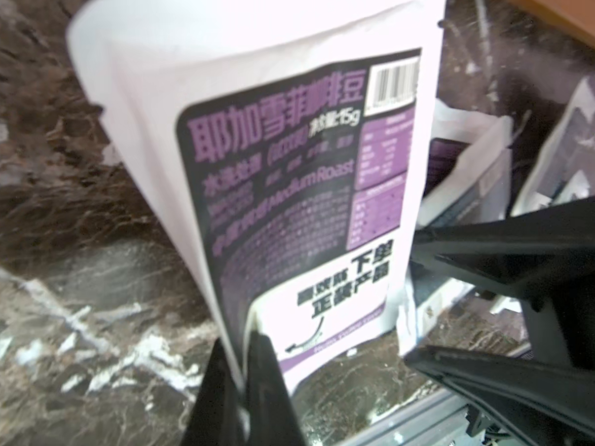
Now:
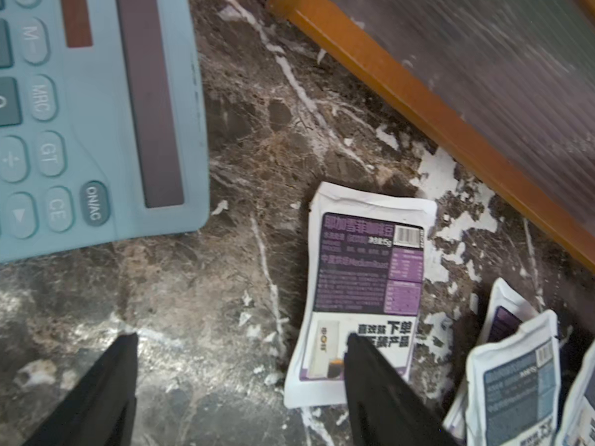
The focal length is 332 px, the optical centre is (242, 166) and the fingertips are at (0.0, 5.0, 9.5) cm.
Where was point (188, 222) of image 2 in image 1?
out of view
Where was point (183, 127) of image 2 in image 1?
out of view
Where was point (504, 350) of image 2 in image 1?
[441, 197]
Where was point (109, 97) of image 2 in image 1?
out of view
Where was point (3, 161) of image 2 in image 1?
out of view
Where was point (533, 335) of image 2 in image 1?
[478, 162]
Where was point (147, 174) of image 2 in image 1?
out of view
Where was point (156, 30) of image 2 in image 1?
out of view
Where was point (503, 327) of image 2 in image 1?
[439, 163]
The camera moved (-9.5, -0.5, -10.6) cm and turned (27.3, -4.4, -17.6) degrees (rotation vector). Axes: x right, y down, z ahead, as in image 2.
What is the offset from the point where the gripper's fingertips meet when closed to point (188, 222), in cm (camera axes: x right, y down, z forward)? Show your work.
Same point in image 1: out of view, so can't triangulate
Estimated depth ≈ 13.7 cm
Right of the camera = (x - centre x) × depth / focal length = (188 - 242) × 13.7 / 332 = -2.2 cm
Down from the camera = (y - centre y) × depth / focal length = (222 - 166) × 13.7 / 332 = 2.3 cm
Offset = (right, down, depth) - fingertips = (-2.2, 2.3, 13.7) - (0.0, 5.0, 9.5) = (-2.2, -2.7, 4.2) cm
Between the fingers? no
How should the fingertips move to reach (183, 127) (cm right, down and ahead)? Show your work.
Same point in image 1: out of view, so can't triangulate
Estimated depth ≈ 13.4 cm
Right of the camera = (x - centre x) × depth / focal length = (183 - 242) × 13.4 / 332 = -2.4 cm
Down from the camera = (y - centre y) × depth / focal length = (127 - 166) × 13.4 / 332 = -1.6 cm
Offset = (right, down, depth) - fingertips = (-2.4, -1.6, 13.4) - (0.0, 5.0, 9.5) = (-2.4, -6.6, 3.9) cm
Between the fingers? no
